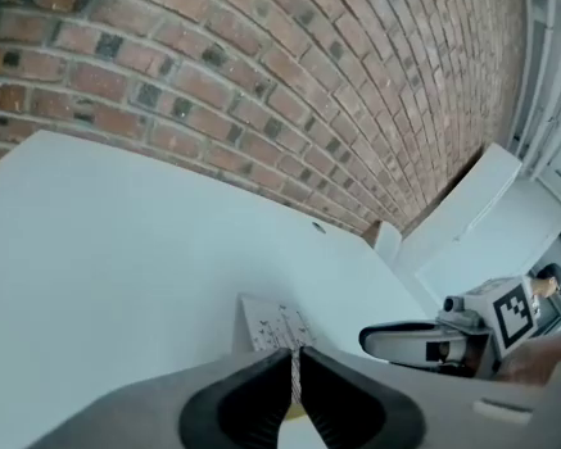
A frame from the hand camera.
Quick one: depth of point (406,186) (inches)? 35.3 in
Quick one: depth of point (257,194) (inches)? 21.7 in
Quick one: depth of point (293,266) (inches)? 14.0 in
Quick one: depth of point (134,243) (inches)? 7.6 in
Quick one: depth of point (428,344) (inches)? 5.0 in
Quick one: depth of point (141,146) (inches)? 13.5 in
